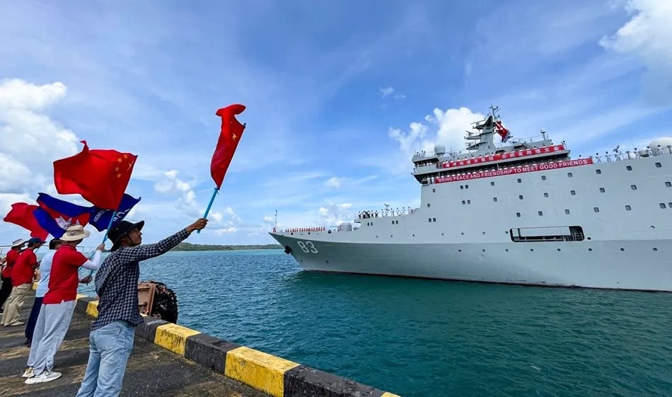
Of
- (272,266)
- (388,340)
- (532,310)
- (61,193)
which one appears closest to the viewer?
(61,193)

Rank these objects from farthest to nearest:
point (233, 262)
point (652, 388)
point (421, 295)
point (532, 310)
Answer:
point (233, 262) > point (421, 295) > point (532, 310) > point (652, 388)

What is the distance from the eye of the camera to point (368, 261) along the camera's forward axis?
20.6m

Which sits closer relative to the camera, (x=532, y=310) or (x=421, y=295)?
(x=532, y=310)

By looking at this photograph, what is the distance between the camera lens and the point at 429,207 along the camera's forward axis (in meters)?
19.2

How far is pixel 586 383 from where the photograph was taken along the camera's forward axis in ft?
20.1

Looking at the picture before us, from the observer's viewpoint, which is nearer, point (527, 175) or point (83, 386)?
point (83, 386)

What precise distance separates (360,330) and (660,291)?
16.2 meters

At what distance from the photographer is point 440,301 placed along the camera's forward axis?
13.7m

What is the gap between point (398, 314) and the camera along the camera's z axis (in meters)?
11.8

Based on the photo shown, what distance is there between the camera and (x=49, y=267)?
369 cm

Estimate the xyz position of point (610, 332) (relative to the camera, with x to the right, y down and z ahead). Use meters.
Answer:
(9.08, 4.45, 9.16)

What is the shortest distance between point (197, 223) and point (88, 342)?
13.5ft

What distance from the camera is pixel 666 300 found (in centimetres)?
1284

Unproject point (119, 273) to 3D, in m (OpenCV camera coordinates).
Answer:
(-1.86, 0.64, 2.38)

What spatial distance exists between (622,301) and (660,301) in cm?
164

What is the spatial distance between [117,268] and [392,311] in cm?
1186

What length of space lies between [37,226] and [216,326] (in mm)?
6683

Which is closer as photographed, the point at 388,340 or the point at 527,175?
the point at 388,340

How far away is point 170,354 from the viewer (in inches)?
152

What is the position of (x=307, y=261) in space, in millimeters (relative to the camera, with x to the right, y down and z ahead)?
(-2552, 5608, 24625)

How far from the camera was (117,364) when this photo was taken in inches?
86.0

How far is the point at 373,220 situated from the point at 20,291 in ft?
56.7
